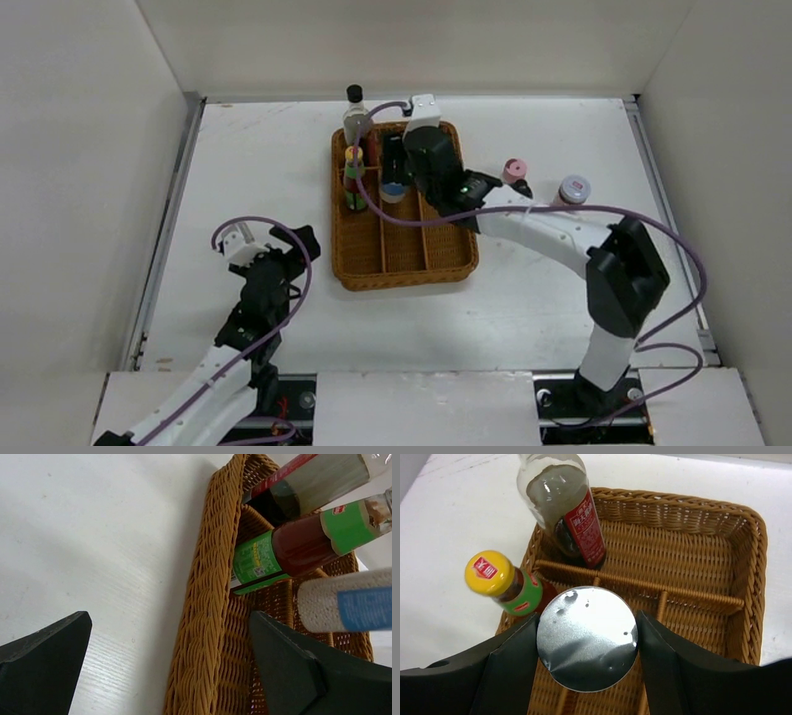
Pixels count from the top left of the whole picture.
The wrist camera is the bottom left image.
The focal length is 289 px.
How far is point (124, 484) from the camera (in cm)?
30.1
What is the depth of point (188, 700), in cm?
22.0
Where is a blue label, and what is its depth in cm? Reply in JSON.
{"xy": [371, 608], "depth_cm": 26.4}
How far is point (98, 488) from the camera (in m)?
0.280
